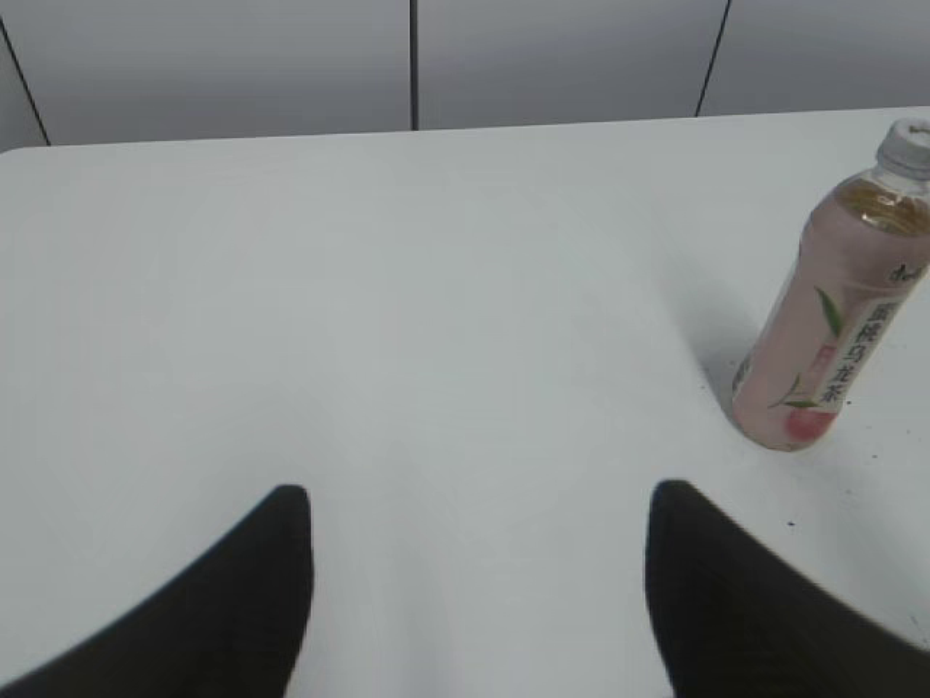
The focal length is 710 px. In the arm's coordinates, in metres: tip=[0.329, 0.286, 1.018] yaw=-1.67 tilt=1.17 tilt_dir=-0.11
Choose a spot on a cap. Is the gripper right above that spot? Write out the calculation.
Cap: at (907, 147)
Spot straight below the gripper: below the image
Error right in the image: about 0.206 m
Error up in the image: about 0.243 m
Image right, in the arm's axes = (cos(yaw), sin(yaw)) = (cos(-1.67), sin(-1.67)) = (-0.099, -0.995)
Image up, in the arm's axes = (-sin(yaw), cos(yaw)) = (0.995, -0.099)
Move = error right * image right + error up * image up = 0.206 * (-0.099, -0.995) + 0.243 * (0.995, -0.099) = (0.221, -0.229) m
Target = tip + move = (0.329, 0.286) + (0.221, -0.229) = (0.550, 0.057) m
Length of the move = sqrt(0.221^2 + (-0.229)^2) = 0.318 m
Lined up (within 0.02 m)? 0.318 >= 0.02, so no
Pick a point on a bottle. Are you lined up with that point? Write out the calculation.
Bottle: at (830, 339)
Spot straight below the gripper: below the image
Error right in the image: about 0.201 m
Error up in the image: about 0.219 m
Image right, in the arm's axes = (cos(yaw), sin(yaw)) = (cos(-1.67), sin(-1.67)) = (-0.099, -0.995)
Image up, in the arm's axes = (-sin(yaw), cos(yaw)) = (0.995, -0.099)
Move = error right * image right + error up * image up = 0.201 * (-0.099, -0.995) + 0.219 * (0.995, -0.099) = (0.198, -0.222) m
Target = tip + move = (0.329, 0.286) + (0.198, -0.222) = (0.527, 0.064) m
Length of the move = sqrt(0.198^2 + (-0.222)^2) = 0.297 m
Lined up (within 0.02 m)? 0.297 >= 0.02, so no
